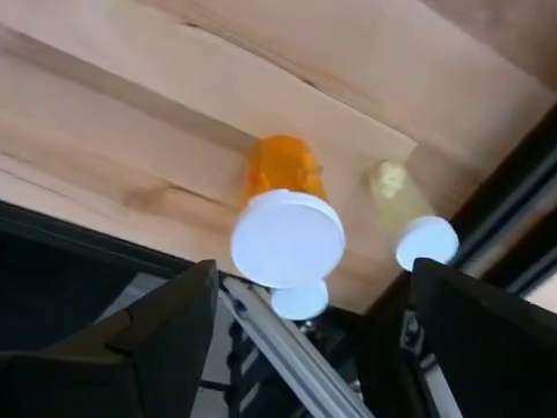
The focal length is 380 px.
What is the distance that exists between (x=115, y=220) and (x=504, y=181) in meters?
0.221

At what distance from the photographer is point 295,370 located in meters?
0.225

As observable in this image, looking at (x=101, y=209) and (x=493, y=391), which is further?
(x=101, y=209)

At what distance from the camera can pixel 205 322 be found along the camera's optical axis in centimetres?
9.2

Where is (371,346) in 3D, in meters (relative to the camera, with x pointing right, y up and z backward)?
(0.066, -0.097, -0.262)

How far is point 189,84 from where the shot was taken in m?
0.175

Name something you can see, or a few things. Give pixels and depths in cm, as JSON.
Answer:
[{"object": "pale green-yellow bottle", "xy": [407, 215], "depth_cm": 16.9}, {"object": "orange bottle", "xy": [284, 192], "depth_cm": 13.9}]

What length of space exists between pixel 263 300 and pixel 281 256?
0.355 ft

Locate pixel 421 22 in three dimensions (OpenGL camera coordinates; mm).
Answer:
(62, 80, -160)

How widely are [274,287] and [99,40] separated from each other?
130mm

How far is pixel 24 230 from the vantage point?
0.220 meters

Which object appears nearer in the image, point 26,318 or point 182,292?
point 182,292

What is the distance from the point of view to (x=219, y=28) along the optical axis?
0.528ft

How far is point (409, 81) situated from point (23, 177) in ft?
0.675

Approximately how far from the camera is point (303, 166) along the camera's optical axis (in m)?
0.176

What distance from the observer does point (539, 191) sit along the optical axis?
194 millimetres

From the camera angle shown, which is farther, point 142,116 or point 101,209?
point 101,209

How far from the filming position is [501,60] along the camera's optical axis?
16.9 centimetres
